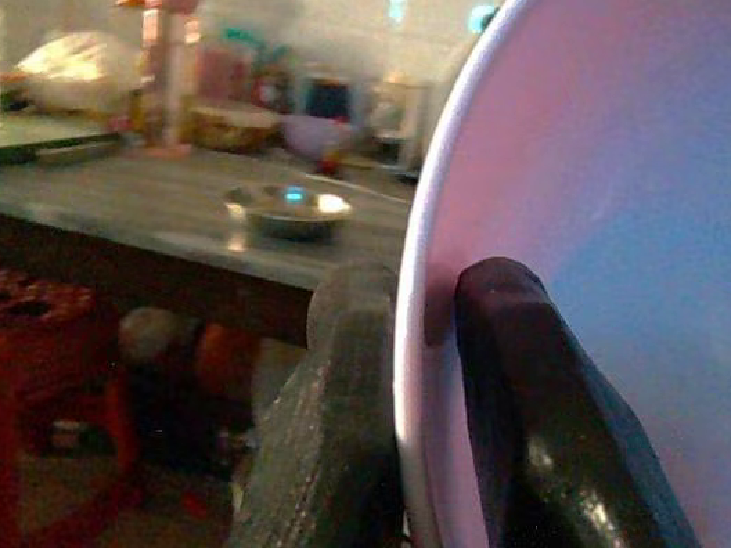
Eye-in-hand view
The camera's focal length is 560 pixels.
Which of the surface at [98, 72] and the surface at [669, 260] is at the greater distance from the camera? the surface at [98, 72]
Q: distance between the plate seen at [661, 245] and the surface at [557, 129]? 0.034 meters
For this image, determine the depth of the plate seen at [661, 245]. 0.109 meters
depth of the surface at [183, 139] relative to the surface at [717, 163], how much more 0.774 meters
